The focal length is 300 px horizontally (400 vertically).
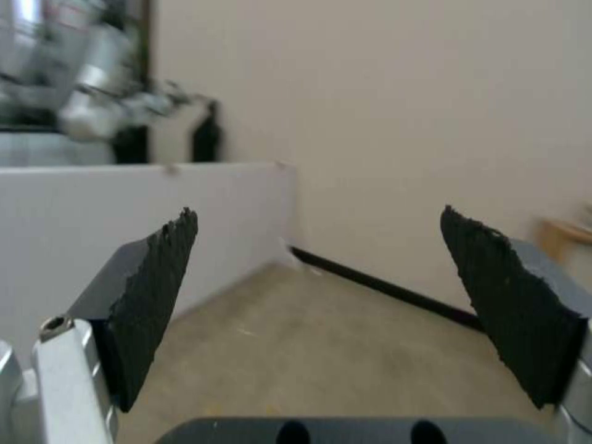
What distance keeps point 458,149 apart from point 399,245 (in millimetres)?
419

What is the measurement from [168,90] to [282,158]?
2.114ft

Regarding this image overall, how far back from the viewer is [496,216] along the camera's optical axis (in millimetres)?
1286

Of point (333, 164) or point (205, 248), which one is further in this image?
point (333, 164)

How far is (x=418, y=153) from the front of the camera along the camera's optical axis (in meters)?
1.402

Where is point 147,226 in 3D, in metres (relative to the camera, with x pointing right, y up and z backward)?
(-0.445, -0.011, -0.888)

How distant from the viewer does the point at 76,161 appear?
116.9cm

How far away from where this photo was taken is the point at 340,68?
5.004ft

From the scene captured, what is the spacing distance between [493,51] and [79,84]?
5.172 feet

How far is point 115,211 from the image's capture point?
0.793 metres

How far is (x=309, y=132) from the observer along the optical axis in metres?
1.644

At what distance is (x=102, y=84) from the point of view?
105.9cm

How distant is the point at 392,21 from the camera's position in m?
1.385

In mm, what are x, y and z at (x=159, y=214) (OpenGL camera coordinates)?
(-425, 15, -921)

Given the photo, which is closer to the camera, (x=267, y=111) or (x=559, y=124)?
(x=559, y=124)

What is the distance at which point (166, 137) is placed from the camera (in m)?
2.166

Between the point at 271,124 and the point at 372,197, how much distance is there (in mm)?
666

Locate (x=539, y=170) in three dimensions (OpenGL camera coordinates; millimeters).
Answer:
(975, 153, -1201)

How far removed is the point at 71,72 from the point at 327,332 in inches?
49.36

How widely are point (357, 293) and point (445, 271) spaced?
16.33 inches

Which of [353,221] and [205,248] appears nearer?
[205,248]
